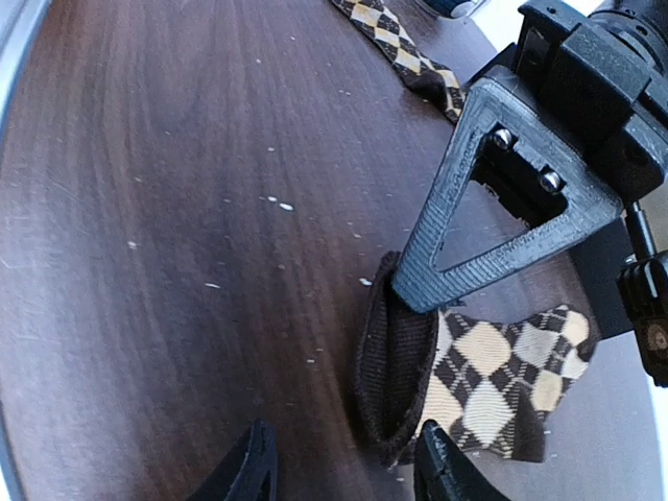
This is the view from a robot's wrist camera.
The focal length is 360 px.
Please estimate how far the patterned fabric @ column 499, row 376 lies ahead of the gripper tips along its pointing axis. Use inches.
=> 3.2 inches.
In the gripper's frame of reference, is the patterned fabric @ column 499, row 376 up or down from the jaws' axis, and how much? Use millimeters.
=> Down by 60 millimeters.
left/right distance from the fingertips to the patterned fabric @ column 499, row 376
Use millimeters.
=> Right by 95 millimeters.
